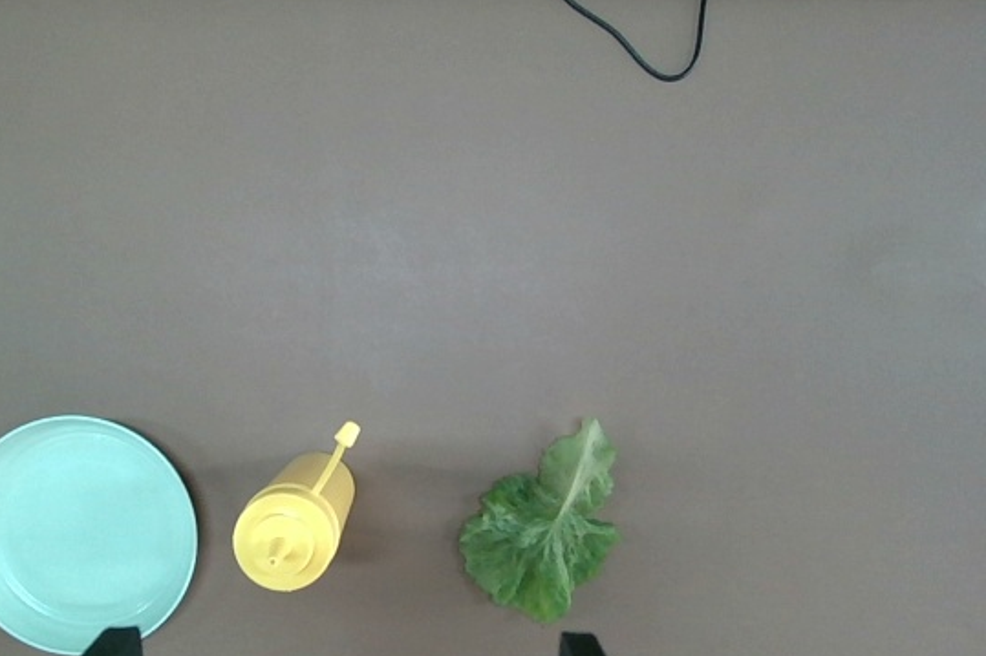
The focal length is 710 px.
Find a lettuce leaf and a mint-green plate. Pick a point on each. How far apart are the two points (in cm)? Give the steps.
Lettuce leaf: pixel (533, 545), depth ≈ 57.8 cm
Mint-green plate: pixel (74, 521), depth ≈ 58.8 cm
Gap in the image plane ≈ 38.1 cm
Depth gap = 58.8 - 57.8 = 1.0 cm
Total distance = sqrt(gap in the image plane^2 + depth gap^2) = sqrt(38.1^2 + 1.0^2) = 38.1 cm
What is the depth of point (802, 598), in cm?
59.6
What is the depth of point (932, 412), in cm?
58.5
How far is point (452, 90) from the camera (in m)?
0.569
